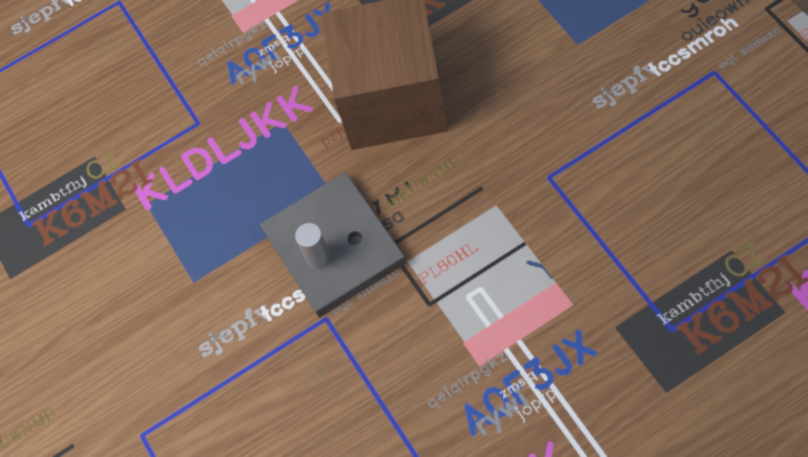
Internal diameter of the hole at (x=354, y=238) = 0.3 inches
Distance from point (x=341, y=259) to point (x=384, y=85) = 3.7 inches
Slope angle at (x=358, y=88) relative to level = 1°
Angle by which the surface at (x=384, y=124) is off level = 90°
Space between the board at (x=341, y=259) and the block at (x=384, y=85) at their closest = 0.7 inches
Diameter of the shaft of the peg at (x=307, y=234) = 0.5 inches
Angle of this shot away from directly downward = 26°
